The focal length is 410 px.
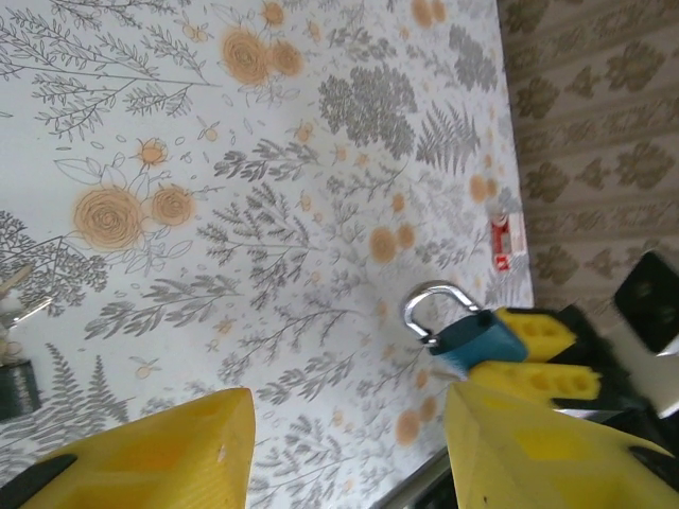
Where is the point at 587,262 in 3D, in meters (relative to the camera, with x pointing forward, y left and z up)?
(0.662, -0.394, -0.012)

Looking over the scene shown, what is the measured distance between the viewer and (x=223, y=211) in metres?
0.321

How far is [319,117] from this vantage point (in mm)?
392

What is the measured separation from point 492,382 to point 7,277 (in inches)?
10.50

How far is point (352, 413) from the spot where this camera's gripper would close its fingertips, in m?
0.328

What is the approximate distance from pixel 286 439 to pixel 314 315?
0.107 metres

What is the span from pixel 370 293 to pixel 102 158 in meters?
0.265

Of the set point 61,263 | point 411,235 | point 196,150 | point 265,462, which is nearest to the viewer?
point 61,263

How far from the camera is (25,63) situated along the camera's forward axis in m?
0.241

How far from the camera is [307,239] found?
374mm

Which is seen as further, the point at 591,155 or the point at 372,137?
the point at 591,155

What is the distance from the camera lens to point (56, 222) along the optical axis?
24.7 centimetres

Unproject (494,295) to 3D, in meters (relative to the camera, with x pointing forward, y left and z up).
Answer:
(0.596, -0.219, -0.058)

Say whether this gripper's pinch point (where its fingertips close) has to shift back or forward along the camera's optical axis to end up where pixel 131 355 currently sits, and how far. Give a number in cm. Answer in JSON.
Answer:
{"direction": "forward", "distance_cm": 17.7}

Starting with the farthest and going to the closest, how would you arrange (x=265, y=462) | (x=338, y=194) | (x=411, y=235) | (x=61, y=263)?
(x=411, y=235) > (x=338, y=194) > (x=265, y=462) > (x=61, y=263)

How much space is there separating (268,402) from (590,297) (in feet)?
1.863

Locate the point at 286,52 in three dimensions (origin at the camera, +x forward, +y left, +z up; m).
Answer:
(0.370, 0.051, 0.182)

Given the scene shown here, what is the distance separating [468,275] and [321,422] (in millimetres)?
287

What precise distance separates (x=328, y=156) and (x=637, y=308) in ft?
0.907

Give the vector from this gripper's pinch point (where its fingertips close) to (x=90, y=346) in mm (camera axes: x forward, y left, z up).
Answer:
(162, 160, -23)

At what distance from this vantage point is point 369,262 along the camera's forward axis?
1.400 feet

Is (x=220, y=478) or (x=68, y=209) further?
(x=68, y=209)

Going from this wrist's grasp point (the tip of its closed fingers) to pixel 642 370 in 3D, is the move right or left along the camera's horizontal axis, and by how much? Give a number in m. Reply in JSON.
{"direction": "right", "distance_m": 0.156}

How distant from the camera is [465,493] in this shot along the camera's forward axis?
0.268 ft

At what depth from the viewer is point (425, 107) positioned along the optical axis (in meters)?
0.508

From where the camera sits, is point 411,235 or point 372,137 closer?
point 372,137

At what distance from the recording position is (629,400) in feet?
0.665
